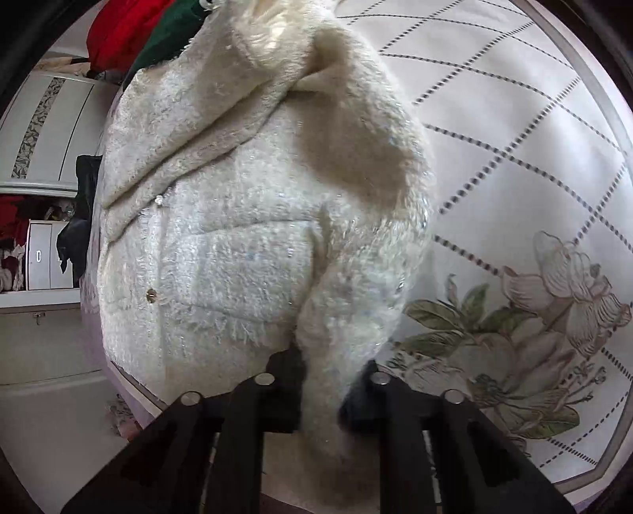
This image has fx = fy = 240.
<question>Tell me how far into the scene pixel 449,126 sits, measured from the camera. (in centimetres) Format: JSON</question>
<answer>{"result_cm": 10.4}</answer>
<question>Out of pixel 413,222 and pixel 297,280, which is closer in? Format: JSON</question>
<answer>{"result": "pixel 413,222"}</answer>
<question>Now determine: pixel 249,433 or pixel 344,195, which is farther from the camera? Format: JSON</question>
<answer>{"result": "pixel 344,195"}</answer>
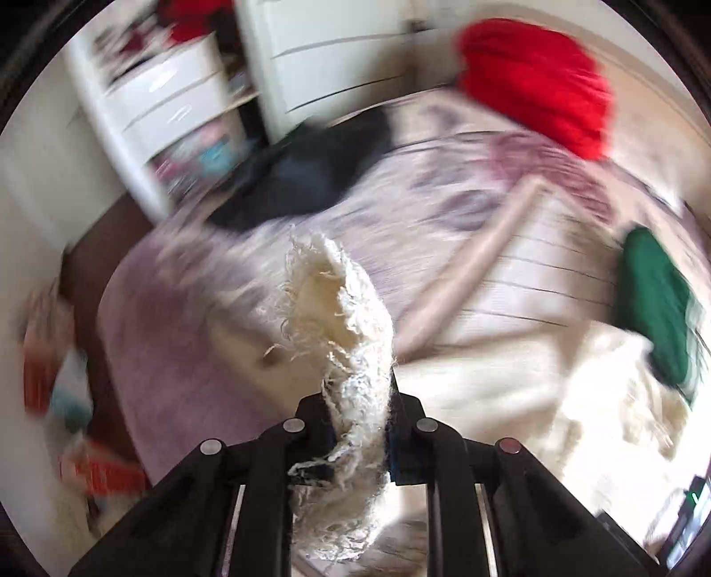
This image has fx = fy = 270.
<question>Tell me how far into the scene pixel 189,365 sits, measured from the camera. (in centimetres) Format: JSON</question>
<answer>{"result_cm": 32.4}</answer>
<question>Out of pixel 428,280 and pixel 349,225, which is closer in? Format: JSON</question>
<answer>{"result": "pixel 428,280"}</answer>
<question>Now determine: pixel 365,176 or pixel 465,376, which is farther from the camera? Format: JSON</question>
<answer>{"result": "pixel 365,176"}</answer>
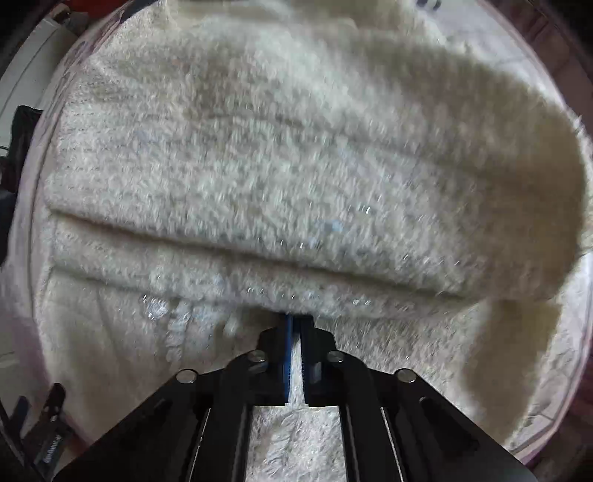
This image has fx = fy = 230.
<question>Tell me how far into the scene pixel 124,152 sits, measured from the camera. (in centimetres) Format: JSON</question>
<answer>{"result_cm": 8.9}</answer>
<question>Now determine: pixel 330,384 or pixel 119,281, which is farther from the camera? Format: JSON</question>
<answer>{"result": "pixel 119,281"}</answer>
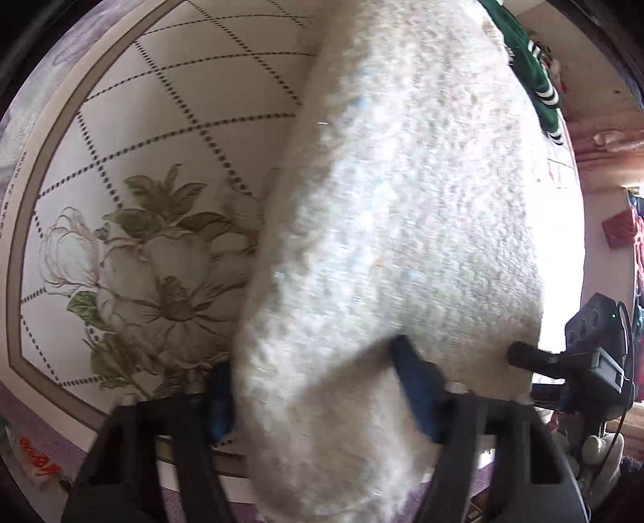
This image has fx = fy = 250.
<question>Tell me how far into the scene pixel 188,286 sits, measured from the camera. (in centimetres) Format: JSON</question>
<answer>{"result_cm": 11.8}</answer>
